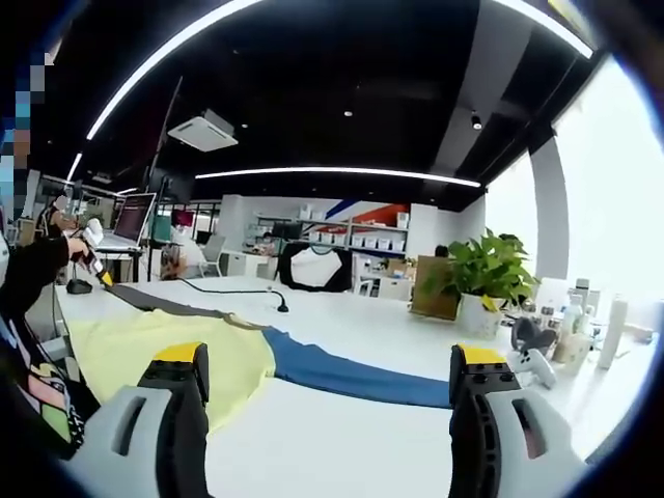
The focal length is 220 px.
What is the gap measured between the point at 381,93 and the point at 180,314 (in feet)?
9.108

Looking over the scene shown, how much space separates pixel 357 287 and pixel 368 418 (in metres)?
2.518

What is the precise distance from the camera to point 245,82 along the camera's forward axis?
6.640 ft

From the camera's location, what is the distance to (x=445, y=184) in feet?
13.818

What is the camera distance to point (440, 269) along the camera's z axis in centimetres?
79.1

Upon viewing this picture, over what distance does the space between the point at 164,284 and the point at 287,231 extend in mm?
3588

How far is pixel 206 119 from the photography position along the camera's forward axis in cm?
231.9

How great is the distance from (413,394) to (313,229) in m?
5.492

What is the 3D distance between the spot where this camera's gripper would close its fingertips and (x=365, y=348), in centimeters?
38.9

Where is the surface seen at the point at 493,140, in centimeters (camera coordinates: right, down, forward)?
(230.6, -151.3, 216.3)

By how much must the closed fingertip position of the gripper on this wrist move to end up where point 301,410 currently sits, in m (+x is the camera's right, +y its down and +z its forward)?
(-0.048, 0.154, 0.095)

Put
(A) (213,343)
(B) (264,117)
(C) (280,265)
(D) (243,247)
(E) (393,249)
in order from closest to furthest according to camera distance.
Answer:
(A) (213,343), (C) (280,265), (B) (264,117), (E) (393,249), (D) (243,247)

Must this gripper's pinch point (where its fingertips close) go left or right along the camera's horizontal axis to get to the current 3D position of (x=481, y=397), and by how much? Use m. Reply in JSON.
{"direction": "right", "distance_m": 0.043}

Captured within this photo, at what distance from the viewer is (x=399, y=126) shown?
2.660m

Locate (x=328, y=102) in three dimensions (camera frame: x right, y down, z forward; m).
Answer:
(-0.020, -1.912, 2.417)

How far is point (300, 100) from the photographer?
2411 mm

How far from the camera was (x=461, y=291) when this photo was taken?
0.660 meters

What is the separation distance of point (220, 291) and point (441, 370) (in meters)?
0.815

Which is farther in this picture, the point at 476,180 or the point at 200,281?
the point at 476,180

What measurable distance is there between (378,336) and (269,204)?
6.044 metres

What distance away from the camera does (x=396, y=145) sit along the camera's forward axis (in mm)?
3235

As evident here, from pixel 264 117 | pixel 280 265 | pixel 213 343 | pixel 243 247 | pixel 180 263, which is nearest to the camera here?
pixel 213 343

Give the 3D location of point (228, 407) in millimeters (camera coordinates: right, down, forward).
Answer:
(-122, 193, 191)

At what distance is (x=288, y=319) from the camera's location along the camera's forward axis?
0.619 m

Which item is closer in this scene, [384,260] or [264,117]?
[264,117]

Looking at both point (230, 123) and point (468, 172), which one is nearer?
point (230, 123)

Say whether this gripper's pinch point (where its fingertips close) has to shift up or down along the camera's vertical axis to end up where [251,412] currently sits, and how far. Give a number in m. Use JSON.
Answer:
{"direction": "down", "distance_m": 0.145}
